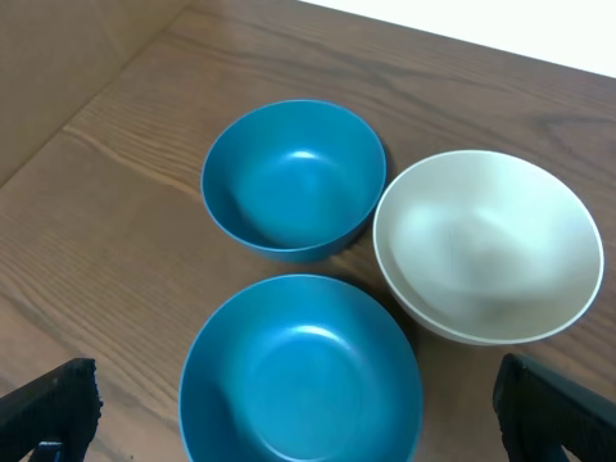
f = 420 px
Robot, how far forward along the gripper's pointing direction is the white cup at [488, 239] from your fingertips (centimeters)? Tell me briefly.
28 centimeters ahead.

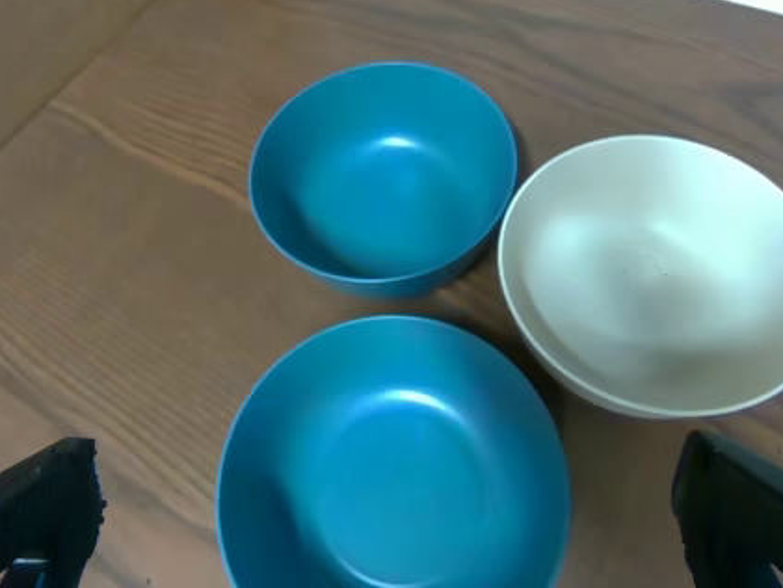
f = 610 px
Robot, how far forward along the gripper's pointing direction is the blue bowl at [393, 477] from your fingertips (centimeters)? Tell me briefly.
18 centimeters ahead.

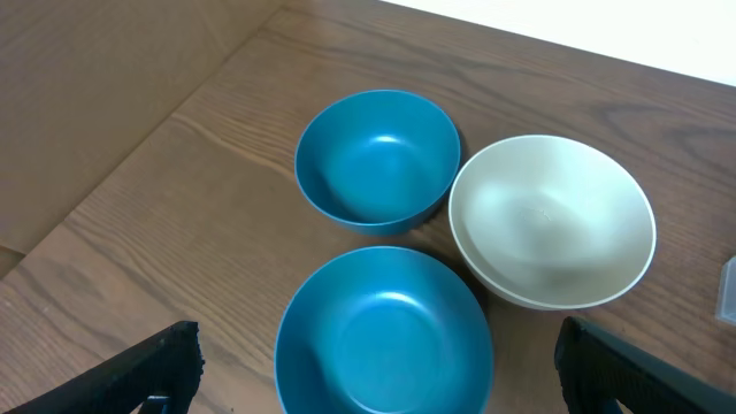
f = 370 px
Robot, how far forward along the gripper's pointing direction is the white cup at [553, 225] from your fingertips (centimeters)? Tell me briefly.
26 centimeters ahead.

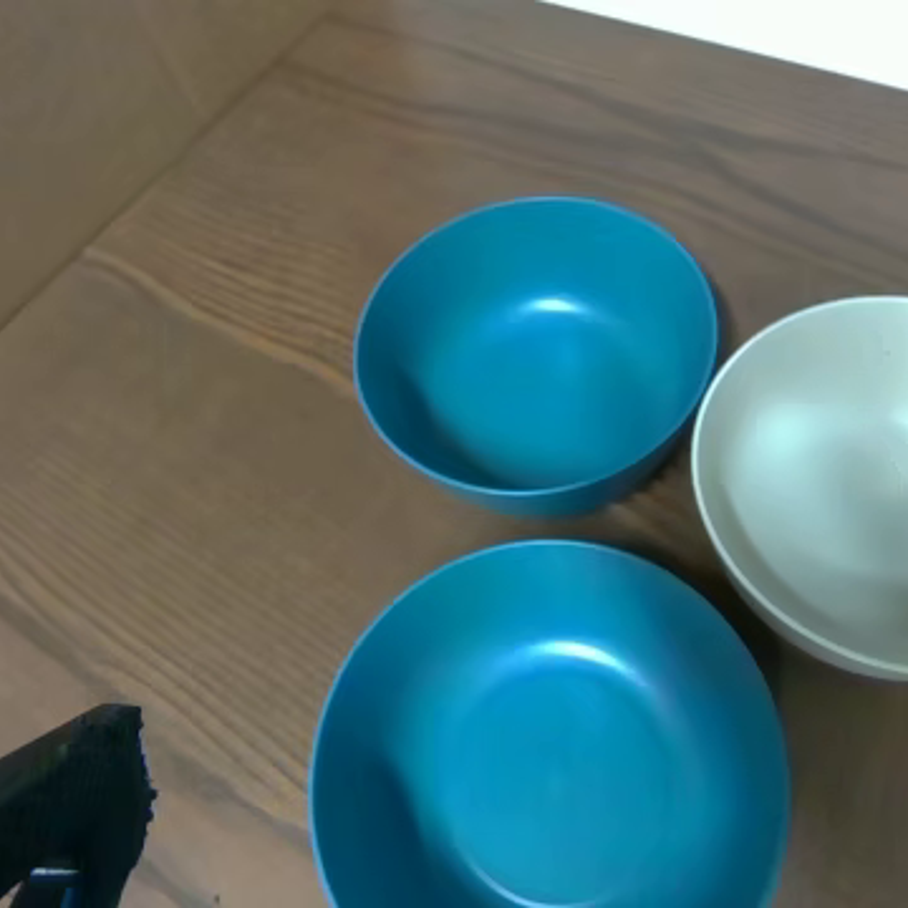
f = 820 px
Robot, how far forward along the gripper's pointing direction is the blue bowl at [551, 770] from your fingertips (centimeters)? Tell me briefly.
18 centimeters ahead.

